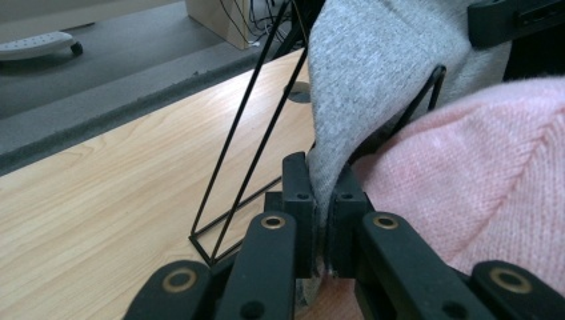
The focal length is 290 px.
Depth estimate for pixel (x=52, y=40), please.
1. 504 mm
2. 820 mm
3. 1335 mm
3
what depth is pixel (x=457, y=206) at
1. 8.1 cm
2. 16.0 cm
1
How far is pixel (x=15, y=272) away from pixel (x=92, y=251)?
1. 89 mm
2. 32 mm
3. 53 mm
3
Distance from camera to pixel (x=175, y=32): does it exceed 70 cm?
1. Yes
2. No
1
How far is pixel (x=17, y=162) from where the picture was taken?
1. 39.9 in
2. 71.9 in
1
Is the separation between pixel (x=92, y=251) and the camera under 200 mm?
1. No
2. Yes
1
